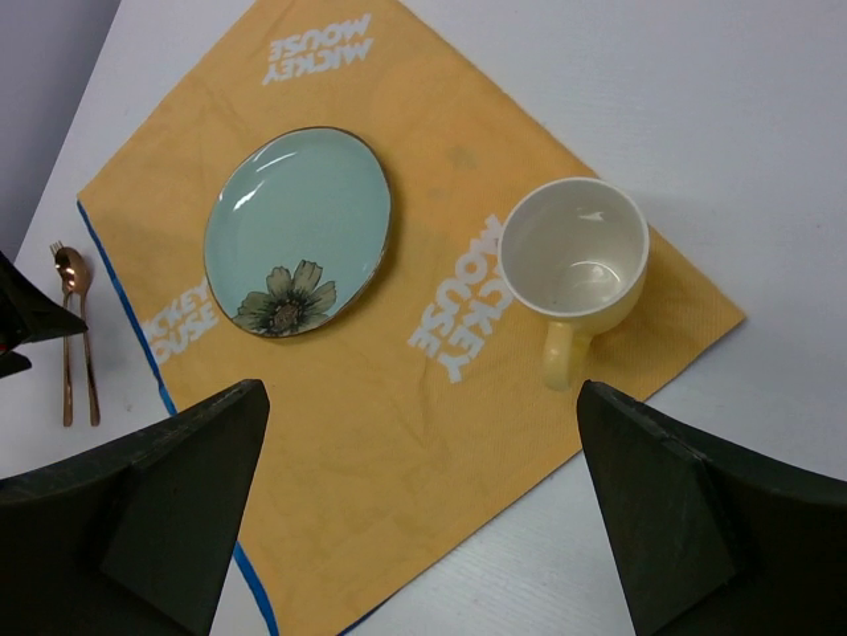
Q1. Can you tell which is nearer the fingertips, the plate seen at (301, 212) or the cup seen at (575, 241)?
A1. cup

